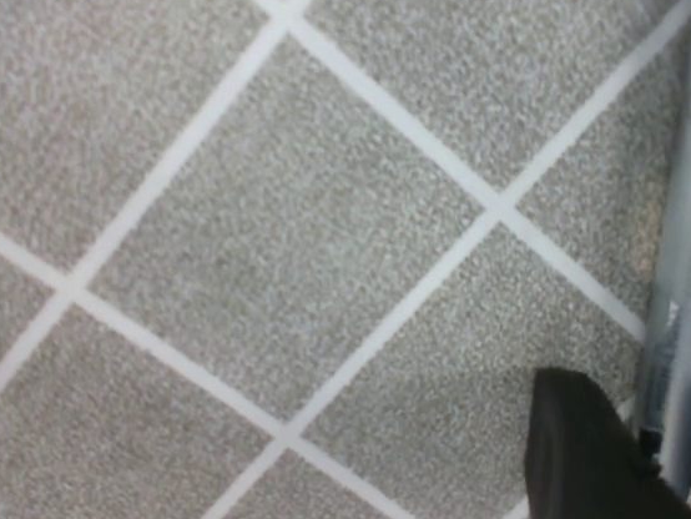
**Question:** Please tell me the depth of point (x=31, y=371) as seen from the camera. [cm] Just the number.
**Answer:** 12.1

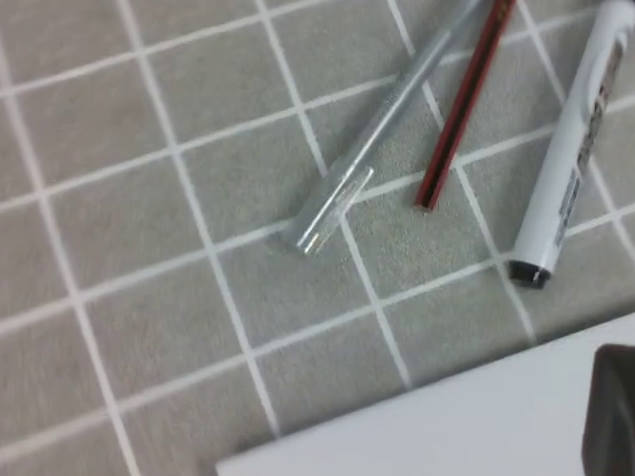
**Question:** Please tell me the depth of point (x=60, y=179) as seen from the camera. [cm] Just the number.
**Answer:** 29.8

